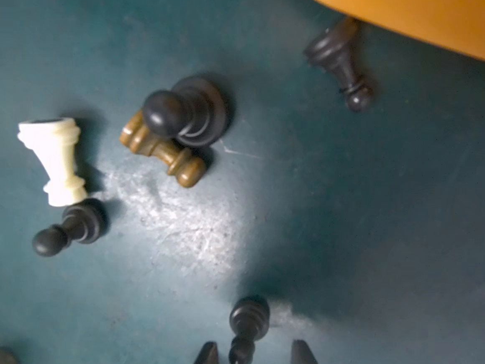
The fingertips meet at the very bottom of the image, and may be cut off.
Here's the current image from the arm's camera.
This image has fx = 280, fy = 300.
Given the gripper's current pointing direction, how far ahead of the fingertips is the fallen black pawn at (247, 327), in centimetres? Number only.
1.4

